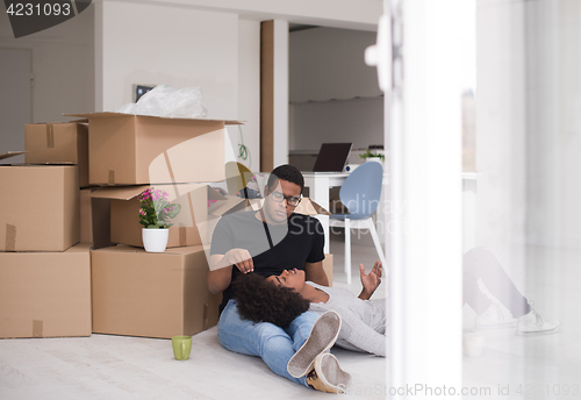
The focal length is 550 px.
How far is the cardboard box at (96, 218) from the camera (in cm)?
257.4
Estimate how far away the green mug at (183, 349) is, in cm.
197.6
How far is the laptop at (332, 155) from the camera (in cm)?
409.4
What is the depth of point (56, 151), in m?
2.518
